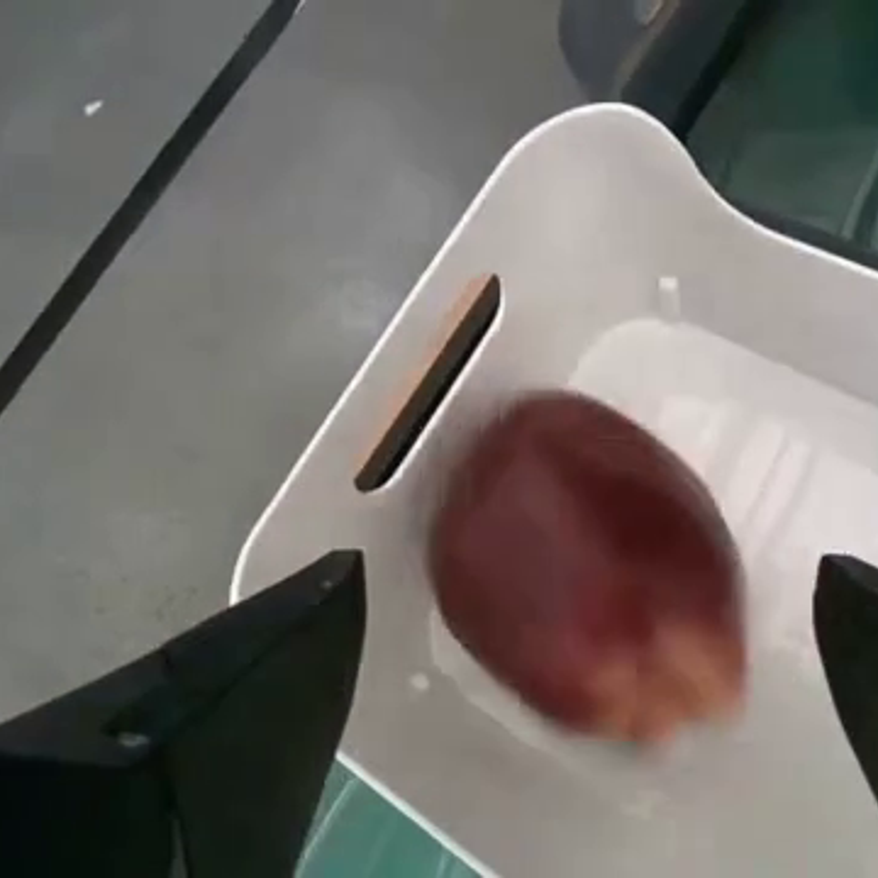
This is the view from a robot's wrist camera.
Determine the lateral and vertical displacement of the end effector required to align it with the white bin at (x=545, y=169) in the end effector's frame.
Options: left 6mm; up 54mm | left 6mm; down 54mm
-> left 6mm; up 54mm
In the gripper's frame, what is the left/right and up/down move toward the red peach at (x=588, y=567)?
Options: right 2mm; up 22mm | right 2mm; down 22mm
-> right 2mm; down 22mm
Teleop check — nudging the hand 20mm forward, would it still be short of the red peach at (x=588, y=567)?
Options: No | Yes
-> Yes
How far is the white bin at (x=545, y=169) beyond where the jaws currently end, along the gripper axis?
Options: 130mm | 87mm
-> 87mm
